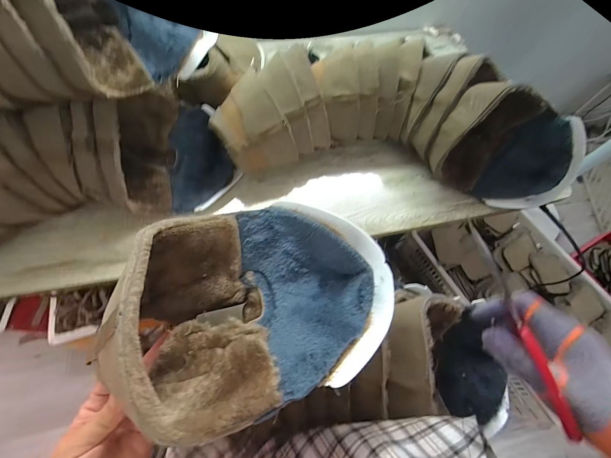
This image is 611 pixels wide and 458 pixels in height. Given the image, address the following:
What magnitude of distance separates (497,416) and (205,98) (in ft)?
2.280

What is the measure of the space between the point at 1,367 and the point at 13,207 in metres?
0.827

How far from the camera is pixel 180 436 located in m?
0.175

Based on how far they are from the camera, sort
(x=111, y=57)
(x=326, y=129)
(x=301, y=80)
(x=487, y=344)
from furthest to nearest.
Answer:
(x=326, y=129) → (x=301, y=80) → (x=111, y=57) → (x=487, y=344)

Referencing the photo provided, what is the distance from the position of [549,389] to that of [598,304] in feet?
3.034

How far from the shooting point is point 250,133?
440 mm

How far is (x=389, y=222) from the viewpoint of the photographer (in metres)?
0.500

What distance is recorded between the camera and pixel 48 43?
11.69 inches

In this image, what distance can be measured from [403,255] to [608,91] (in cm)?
136.4

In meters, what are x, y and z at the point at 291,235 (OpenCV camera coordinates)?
(-0.014, 0.006, 0.273)

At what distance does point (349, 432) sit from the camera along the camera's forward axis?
25.7cm

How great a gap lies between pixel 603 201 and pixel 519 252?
696 mm

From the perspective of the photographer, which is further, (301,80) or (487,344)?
(301,80)

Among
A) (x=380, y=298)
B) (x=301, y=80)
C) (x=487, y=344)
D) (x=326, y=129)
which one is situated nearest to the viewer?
(x=487, y=344)

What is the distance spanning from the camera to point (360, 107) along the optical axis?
1.611ft

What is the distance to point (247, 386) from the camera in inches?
7.86

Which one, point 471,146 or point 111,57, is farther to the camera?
point 471,146

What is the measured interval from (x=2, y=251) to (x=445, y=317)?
64.9cm

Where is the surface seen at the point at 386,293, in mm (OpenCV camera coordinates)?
(81, 65, 272)

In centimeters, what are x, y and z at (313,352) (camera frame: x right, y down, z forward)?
(0.7, 10.1, 22.1)

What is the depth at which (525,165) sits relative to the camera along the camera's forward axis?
483mm

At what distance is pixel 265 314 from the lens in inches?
10.08
